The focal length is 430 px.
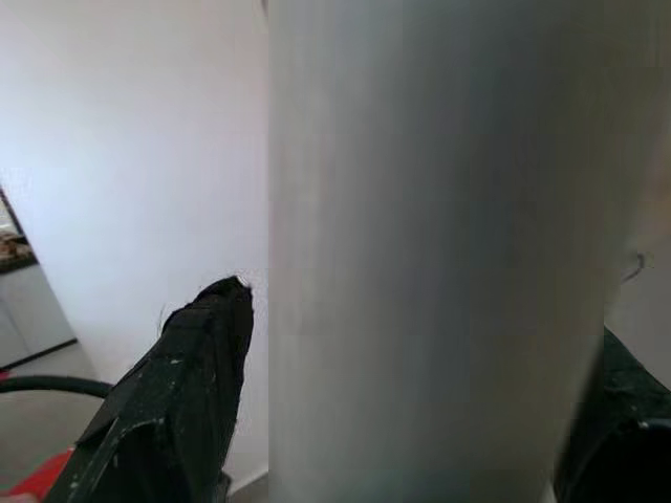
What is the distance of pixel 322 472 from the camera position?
70 millimetres

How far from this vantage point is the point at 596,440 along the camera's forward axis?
0.07 meters

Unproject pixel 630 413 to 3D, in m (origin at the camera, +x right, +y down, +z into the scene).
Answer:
(0.043, 0.024, 0.061)

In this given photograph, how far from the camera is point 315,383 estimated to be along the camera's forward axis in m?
0.07

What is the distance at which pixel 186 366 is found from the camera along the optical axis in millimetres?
67

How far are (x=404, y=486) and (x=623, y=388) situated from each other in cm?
3.6

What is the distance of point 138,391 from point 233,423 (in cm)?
2.4

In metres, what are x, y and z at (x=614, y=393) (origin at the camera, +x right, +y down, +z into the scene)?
(0.043, 0.022, 0.063)

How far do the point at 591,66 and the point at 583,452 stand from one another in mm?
60

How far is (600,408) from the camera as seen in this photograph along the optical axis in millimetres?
65

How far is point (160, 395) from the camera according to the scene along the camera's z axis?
6.2 cm

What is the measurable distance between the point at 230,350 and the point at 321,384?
1.04 inches

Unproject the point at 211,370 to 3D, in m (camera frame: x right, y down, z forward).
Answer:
(-0.021, 0.022, 0.073)

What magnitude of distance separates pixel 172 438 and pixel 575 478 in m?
0.07

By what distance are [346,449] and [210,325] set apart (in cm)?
3.2

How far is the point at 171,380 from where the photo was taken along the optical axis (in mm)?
65

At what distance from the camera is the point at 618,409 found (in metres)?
0.06

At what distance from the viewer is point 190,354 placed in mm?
69
